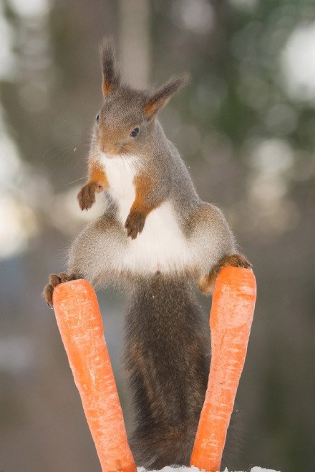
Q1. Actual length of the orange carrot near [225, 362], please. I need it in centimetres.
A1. 18.5

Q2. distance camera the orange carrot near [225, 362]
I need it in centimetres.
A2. 73.6

